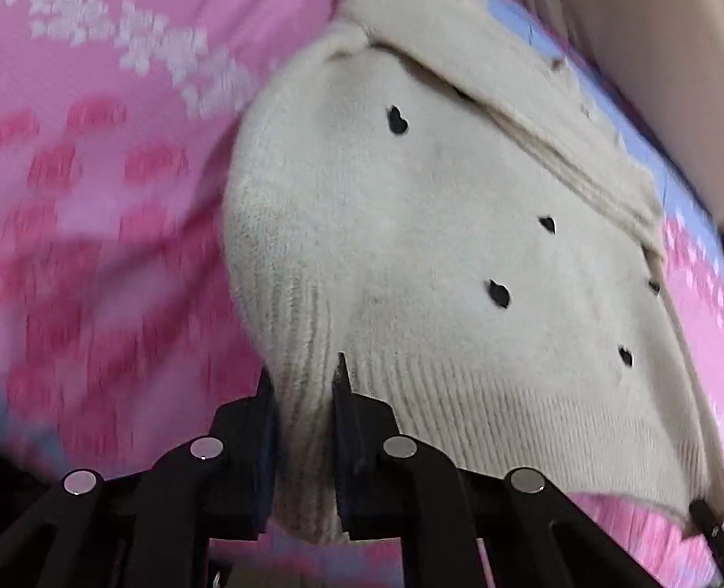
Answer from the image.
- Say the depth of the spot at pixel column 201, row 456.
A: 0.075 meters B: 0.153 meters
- A: 0.075 meters
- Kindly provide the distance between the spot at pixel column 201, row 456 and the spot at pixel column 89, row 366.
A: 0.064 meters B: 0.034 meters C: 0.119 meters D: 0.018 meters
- C: 0.119 meters
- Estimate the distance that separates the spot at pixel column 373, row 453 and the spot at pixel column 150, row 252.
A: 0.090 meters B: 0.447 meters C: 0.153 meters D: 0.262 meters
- C: 0.153 meters
